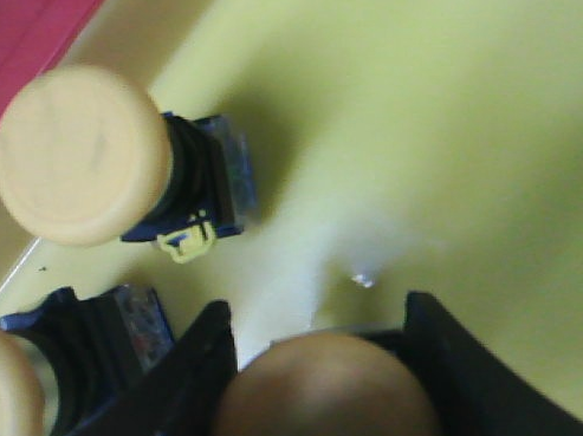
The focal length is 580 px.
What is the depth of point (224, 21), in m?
0.20
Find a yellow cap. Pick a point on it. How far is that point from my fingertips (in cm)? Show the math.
Where the fingertips would meet: pixel (329, 344), depth ≈ 11.7 cm
Yellow cap: pixel (83, 160), depth ≈ 11.9 cm
Ahead = object depth - fingertip depth = 11.9 - 11.7 = 0.2 cm
Right of the fingertips ≈ -5.0 cm
Down from the fingertips ≈ -3.7 cm
Total distance = sqrt(ahead^2 + right^2 + down^2) = sqrt(0.2^2 + (-5.0)^2 + (-3.7)^2) = 6.2 cm
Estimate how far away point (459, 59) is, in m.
0.18
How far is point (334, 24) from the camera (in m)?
0.19
